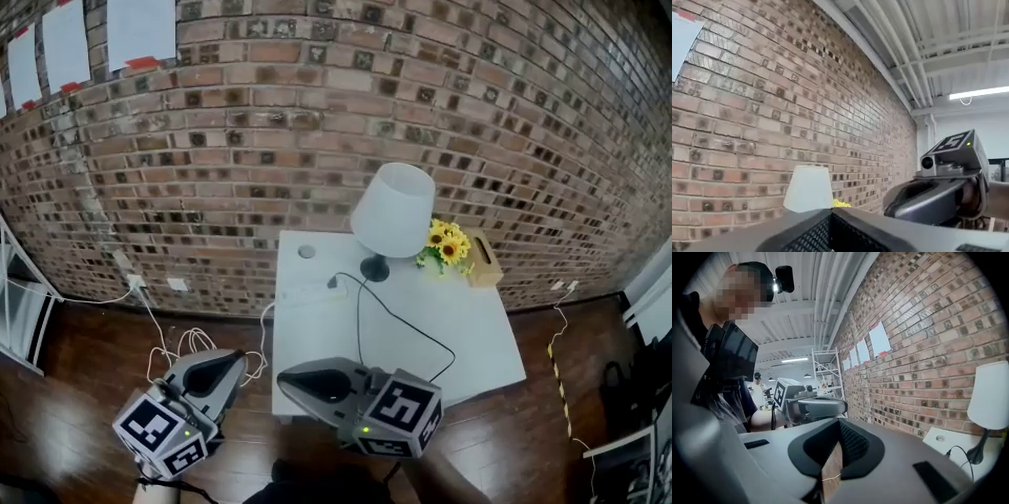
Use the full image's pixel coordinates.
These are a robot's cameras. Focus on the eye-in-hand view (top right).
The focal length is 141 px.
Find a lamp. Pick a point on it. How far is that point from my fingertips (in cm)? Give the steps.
Where the fingertips would meet: pixel (836, 201), depth ≈ 11.0 cm
Lamp: pixel (809, 187), depth ≈ 51.5 cm
Ahead = object depth - fingertip depth = 51.5 - 11.0 = 40.5 cm
Right of the fingertips ≈ -7.5 cm
Down from the fingertips ≈ 13.9 cm
Straight-line distance = √(ahead² + right² + down²) = √(40.5² + (-7.5)² + 13.9²) = 43.5 cm
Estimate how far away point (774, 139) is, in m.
0.653
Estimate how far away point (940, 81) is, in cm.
246.5
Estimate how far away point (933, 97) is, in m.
3.009
